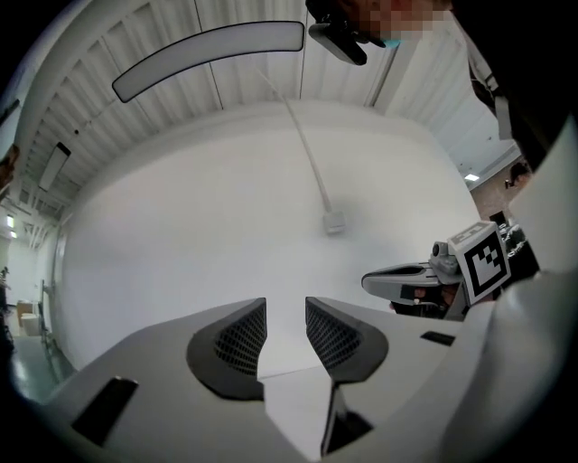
the small white box at (333, 222) to point (264, 126) straight line = 80 centimetres
the small white box at (333, 222) depth = 53 centimetres
depth excess of point (350, 132) over point (191, 301) = 32 centimetres
point (264, 126) z distance from camera = 78 centimetres
point (236, 149) depth (from camera) = 70 centimetres
